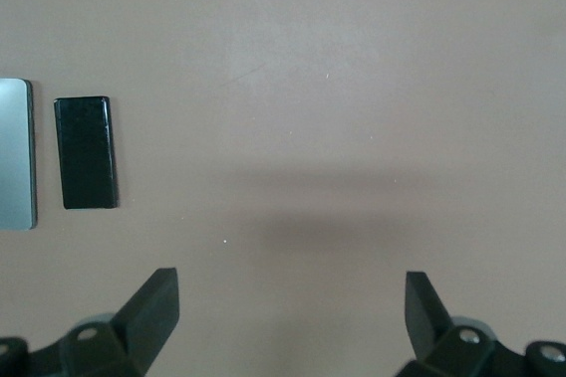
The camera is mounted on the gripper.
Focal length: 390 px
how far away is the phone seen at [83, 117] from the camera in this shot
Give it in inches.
20.7
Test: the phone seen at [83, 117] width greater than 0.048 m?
yes
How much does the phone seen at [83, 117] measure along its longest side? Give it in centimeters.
15.5
